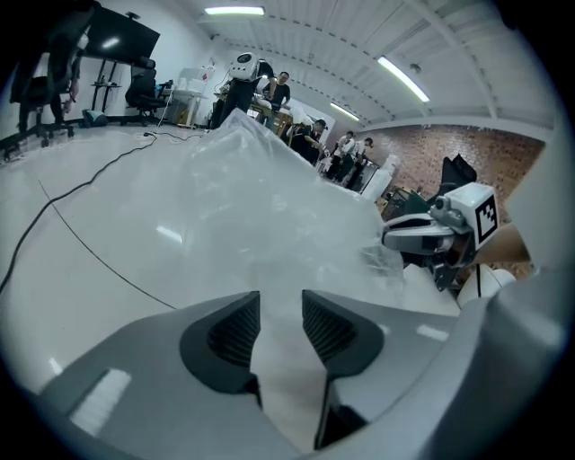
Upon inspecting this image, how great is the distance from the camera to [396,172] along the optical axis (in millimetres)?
2464

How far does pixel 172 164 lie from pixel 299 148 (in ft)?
8.295

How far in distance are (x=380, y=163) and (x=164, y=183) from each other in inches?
173.47

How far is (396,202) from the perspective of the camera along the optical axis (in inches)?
76.22

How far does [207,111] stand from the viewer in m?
3.189

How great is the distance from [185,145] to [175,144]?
77 mm

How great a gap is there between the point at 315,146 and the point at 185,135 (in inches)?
82.81

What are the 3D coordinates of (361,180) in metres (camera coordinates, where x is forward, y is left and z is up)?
(3.236, -2.082, 1.312)

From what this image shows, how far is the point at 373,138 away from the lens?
140.22 inches

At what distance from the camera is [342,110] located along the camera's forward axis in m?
3.682

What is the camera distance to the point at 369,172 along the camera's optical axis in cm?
307.6

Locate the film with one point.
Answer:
(269, 197)

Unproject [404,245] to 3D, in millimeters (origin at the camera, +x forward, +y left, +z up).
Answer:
(146, -162, -22)

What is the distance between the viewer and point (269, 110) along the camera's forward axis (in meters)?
1.690

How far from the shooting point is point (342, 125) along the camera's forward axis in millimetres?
4447
